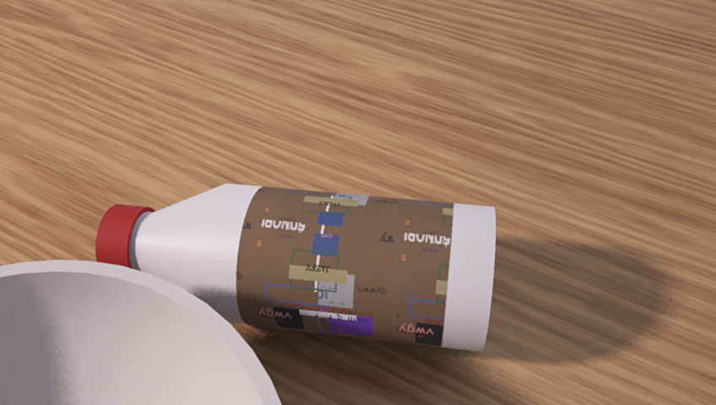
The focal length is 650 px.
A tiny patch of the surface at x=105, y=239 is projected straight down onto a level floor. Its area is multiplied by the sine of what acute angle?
56 deg
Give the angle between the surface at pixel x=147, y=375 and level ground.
46 deg
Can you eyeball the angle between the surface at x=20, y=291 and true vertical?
7 deg
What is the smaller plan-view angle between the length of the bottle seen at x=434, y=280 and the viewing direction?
78 deg
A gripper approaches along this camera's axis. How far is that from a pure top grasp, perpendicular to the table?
41 deg
